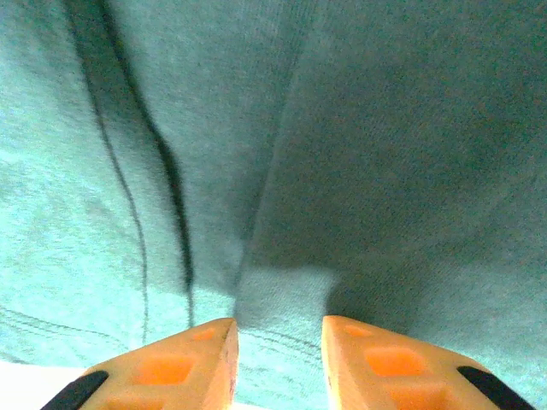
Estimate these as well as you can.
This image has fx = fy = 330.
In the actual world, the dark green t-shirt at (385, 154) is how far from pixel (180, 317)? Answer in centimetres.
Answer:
8.5 cm
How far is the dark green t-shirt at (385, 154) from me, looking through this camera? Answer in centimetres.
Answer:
7.0 cm
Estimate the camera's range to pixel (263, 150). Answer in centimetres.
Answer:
7.7 cm
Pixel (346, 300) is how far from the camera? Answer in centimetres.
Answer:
9.1 cm
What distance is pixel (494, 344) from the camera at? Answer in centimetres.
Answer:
9.2 cm
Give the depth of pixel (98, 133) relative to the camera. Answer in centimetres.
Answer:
7.8 cm
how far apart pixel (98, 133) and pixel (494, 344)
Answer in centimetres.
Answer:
11.7 cm
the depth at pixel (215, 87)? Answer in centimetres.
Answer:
7.2 cm
